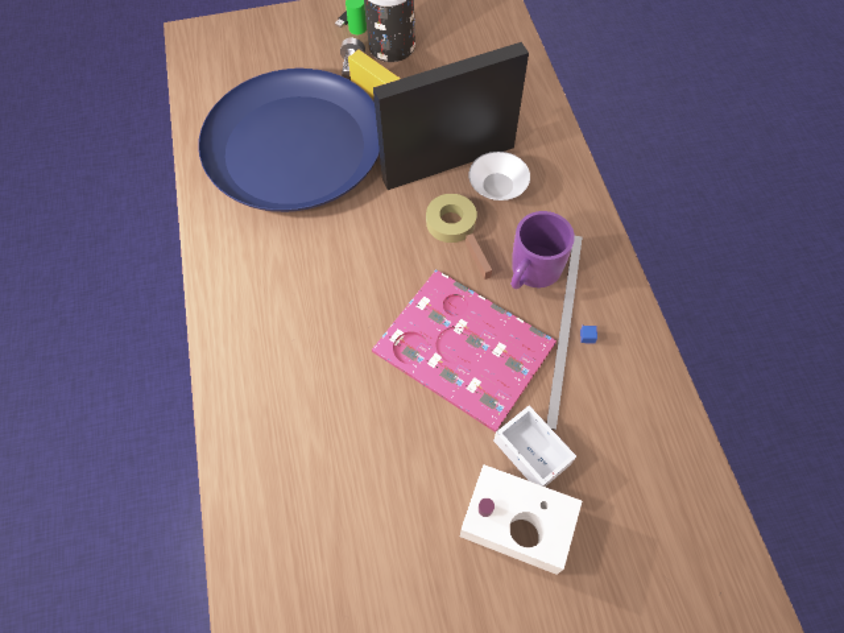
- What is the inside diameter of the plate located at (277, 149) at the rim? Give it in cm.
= 25.9
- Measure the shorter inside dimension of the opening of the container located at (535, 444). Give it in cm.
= 4.1
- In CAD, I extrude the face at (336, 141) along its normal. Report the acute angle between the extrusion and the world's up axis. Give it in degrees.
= 0
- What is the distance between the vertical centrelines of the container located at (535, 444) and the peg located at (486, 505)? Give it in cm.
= 9.4
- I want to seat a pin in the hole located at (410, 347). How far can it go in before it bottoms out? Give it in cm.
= 0.7
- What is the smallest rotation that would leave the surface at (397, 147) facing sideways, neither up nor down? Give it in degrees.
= 0
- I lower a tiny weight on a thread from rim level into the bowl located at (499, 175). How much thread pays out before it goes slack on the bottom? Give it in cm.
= 2.1
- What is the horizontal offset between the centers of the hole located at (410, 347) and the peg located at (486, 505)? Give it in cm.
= 21.7
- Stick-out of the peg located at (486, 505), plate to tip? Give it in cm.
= 1.9
